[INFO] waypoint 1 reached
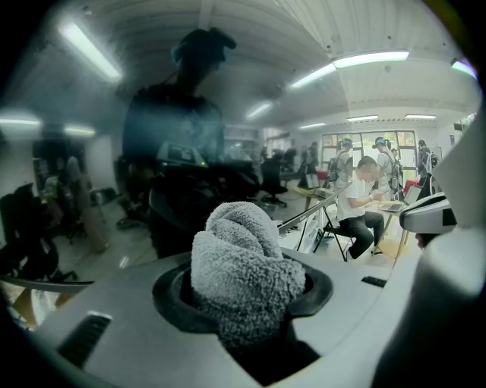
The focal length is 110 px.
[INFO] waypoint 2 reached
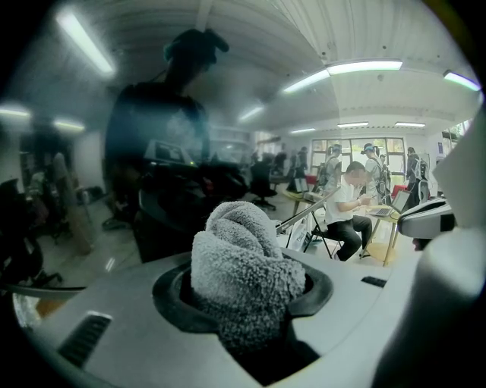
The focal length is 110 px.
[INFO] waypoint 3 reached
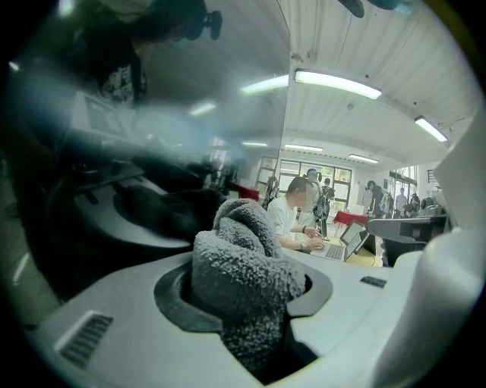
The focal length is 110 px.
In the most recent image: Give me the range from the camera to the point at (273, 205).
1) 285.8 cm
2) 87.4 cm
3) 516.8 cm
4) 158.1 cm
2)
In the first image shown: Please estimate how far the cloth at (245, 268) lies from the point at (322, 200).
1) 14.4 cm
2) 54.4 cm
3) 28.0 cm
3)
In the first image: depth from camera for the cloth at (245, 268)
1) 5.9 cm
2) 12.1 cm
1)
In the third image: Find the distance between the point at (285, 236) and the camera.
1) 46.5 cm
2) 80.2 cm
2)
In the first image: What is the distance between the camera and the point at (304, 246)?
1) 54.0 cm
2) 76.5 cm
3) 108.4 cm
3)
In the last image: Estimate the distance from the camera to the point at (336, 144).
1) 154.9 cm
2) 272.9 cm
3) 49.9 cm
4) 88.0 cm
2)
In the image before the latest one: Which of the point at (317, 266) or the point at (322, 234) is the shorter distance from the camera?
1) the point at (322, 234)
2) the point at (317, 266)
2)
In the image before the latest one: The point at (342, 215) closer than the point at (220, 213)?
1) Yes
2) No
2)
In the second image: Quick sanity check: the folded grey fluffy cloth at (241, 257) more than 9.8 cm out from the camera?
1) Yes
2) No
2)
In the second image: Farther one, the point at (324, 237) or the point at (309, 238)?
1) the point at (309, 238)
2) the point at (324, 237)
1)
